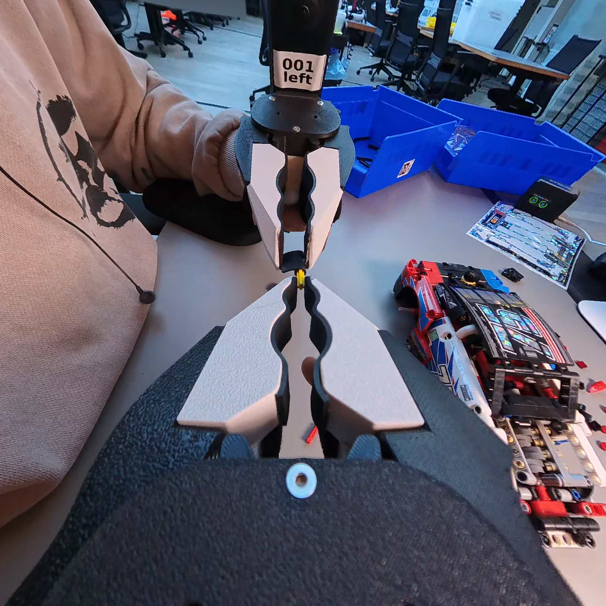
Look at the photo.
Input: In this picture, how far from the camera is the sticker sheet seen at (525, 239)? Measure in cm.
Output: Approximately 44.6 centimeters
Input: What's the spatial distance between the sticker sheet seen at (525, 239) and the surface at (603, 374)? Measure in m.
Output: Approximately 0.253 meters
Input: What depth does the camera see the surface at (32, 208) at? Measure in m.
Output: Approximately 0.172 meters
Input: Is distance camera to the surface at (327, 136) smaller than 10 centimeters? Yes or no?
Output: No
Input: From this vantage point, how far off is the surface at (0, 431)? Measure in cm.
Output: Approximately 13.3 centimeters
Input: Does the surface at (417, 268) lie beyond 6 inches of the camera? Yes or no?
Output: Yes
